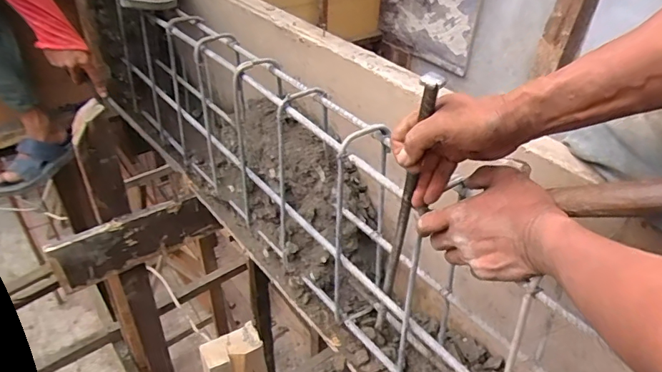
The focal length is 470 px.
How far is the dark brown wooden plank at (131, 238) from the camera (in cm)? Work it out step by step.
Edge pixels: (53, 272), (206, 209)
Physical span ≈ 38.2 cm
Span in the image = √((206 − 53)² + (272 − 209)²) = 165 px
Depth = focal length × physical span ÷ span in the image = 470 × 38.2 ÷ 165 = 108.8 cm
